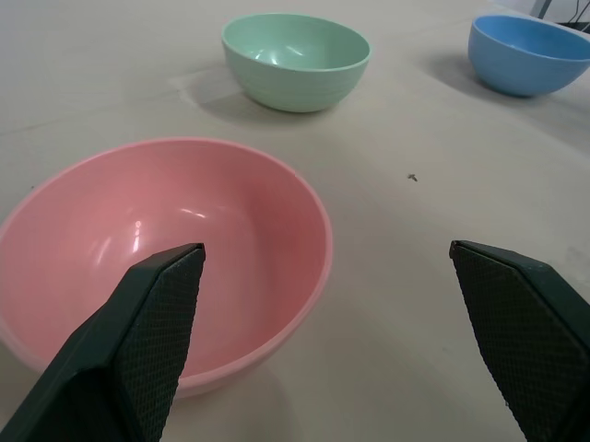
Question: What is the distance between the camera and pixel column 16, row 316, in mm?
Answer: 137 millimetres

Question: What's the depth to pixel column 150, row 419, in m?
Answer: 0.067 metres

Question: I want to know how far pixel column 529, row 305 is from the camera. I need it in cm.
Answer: 7.0 centimetres

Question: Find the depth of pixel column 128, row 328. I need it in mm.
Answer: 60 millimetres

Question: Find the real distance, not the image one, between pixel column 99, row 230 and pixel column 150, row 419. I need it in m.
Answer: 0.154 metres

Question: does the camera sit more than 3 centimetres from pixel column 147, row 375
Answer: yes

